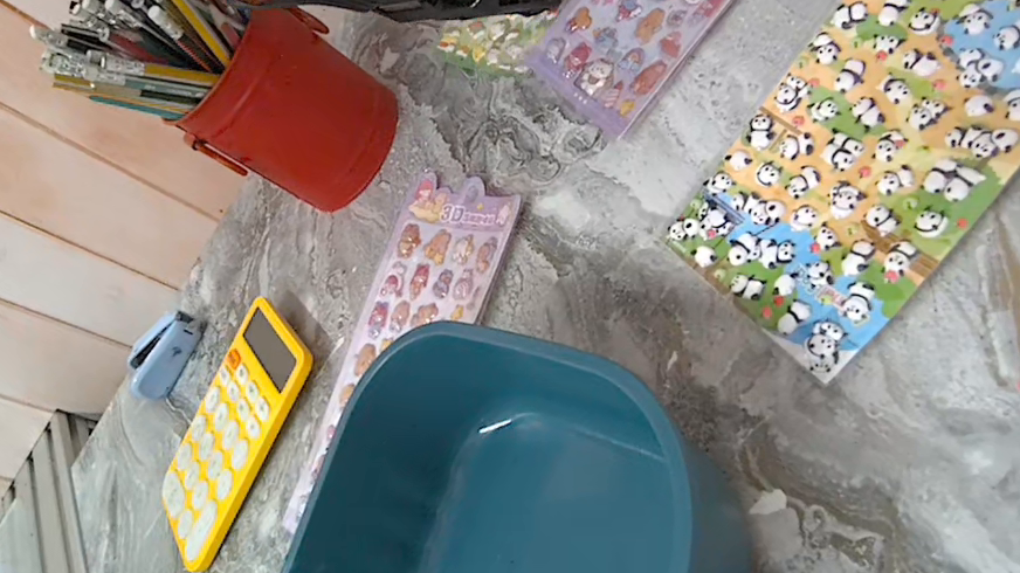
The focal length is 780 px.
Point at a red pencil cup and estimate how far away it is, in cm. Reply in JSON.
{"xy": [295, 118], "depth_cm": 47.2}
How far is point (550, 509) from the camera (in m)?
0.318
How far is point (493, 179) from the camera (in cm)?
43.5
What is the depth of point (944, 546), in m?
0.226
